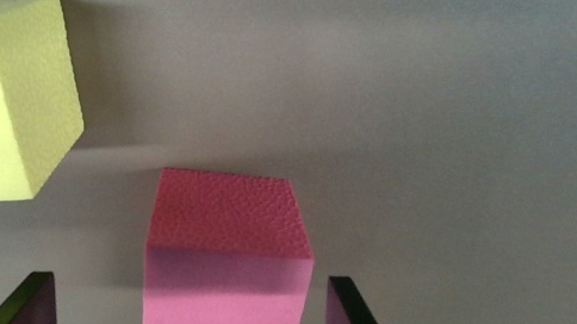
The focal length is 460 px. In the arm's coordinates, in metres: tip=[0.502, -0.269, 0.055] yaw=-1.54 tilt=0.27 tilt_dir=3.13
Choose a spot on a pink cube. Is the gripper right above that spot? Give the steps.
Pink cube: at (229, 251)
Going straight down, the gripper lands at: (192, 291)
Offset right in the image ≈ 0.014 m
Offset up in the image ≈ 0.017 m
Image right, in the arm's axes = (cos(yaw), sin(yaw)) = (cos(-1.54), sin(-1.54)) = (0.031, -1.000)
Image up, in the arm's axes = (-sin(yaw), cos(yaw)) = (1.000, 0.031)
Move = offset right * image right + offset up * image up = 0.014 * (0.031, -1.000) + 0.017 * (1.000, 0.031) = (0.017, -0.013) m
Goal = tip + move = (0.502, -0.269) + (0.017, -0.013) = (0.519, -0.282) m
Length of the move = sqrt(0.017^2 + (-0.013)^2) = 0.021 m
Lined up (within 0.02 m)? 0.021 >= 0.02, so no
